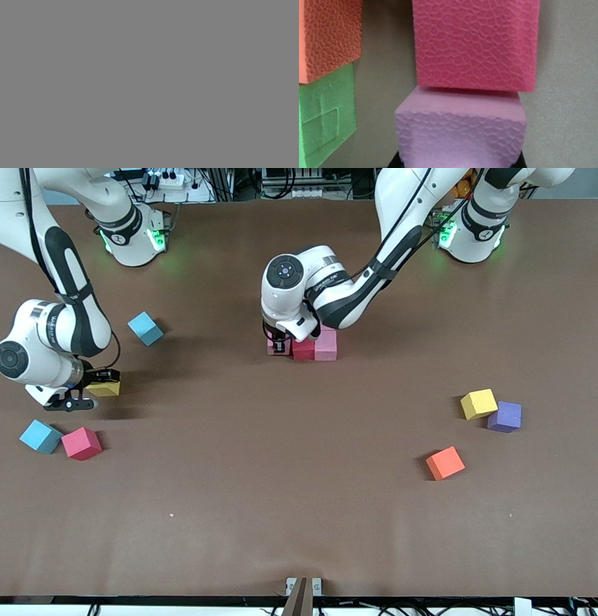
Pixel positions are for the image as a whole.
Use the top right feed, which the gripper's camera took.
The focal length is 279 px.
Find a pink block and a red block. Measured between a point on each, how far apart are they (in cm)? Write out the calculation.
Pink block: pixel (459, 163), depth ≈ 13.9 cm
Red block: pixel (475, 27), depth ≈ 13.1 cm
Difference across the image ≈ 6.8 cm
Depth difference = 13.9 - 13.1 = 0.8 cm
Distance = √(difference across the image² + depth difference²) = √(6.8² + 0.8²) = 6.8 cm
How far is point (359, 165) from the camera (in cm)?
23.2
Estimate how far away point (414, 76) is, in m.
0.20
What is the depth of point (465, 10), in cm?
13.0
